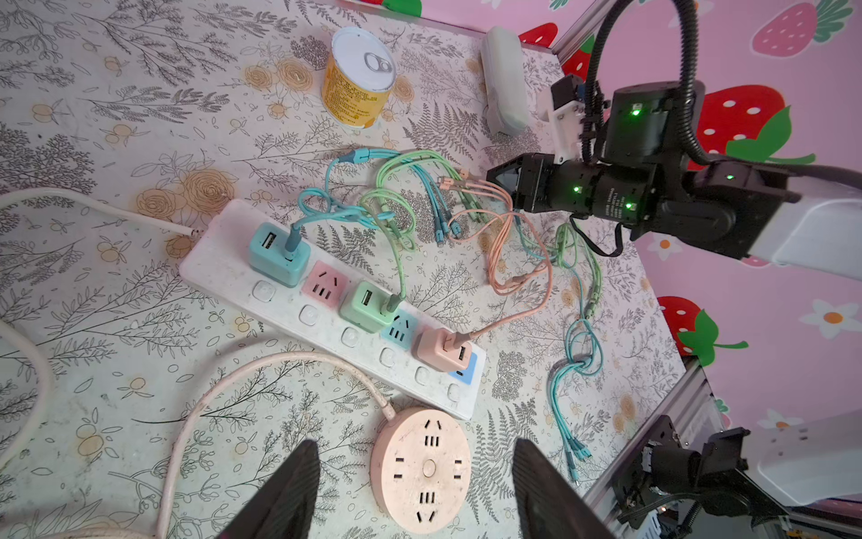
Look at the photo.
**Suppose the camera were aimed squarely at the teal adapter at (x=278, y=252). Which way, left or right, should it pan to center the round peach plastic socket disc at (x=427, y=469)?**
right

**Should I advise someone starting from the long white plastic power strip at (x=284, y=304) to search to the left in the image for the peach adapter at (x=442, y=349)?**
no

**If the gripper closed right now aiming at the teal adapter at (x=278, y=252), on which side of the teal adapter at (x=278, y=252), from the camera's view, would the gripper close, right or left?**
right

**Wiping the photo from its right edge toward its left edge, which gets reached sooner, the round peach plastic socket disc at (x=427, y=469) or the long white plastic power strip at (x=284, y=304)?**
the round peach plastic socket disc

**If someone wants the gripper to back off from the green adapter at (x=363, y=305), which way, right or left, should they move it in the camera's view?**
right

